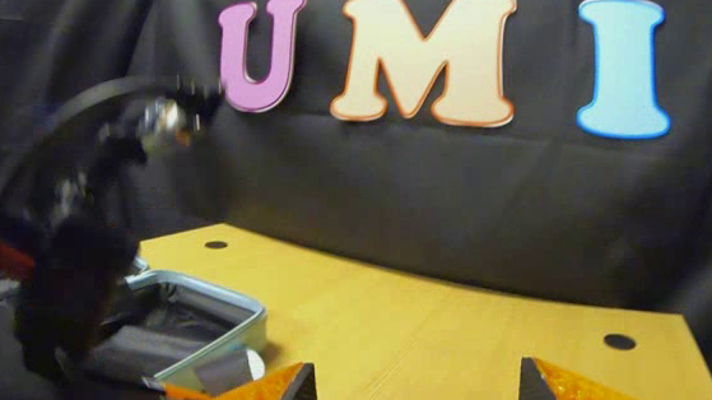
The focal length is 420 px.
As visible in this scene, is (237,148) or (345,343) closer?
(345,343)

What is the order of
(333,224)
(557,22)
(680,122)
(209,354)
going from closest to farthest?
(209,354) → (680,122) → (557,22) → (333,224)

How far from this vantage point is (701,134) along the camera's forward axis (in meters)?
0.525

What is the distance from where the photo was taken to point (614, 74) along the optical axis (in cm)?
58.8

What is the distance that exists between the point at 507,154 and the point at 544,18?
0.310 m

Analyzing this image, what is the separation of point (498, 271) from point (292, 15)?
0.759 meters

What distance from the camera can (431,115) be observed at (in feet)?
2.468

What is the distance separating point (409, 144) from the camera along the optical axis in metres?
0.780

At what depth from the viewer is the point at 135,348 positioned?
0.447 metres

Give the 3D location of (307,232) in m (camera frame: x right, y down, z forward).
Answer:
(-0.111, 0.083, 0.915)

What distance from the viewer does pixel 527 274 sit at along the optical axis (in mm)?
716

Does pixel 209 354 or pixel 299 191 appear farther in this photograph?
pixel 299 191

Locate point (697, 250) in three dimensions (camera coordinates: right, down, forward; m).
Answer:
(0.640, 0.119, 0.569)

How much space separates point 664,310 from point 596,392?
75.1 cm

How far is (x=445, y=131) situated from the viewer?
0.746m

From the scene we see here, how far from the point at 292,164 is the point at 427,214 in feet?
1.063

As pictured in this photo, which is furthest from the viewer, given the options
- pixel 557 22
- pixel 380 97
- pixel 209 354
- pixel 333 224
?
pixel 333 224

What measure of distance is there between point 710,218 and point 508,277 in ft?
1.395

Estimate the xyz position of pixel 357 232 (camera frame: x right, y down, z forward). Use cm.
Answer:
(0.2, 7.8, 86.0)

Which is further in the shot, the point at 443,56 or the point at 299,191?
the point at 299,191

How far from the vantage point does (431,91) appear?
0.745 m

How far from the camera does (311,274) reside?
2.563 ft

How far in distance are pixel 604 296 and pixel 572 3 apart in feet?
2.126
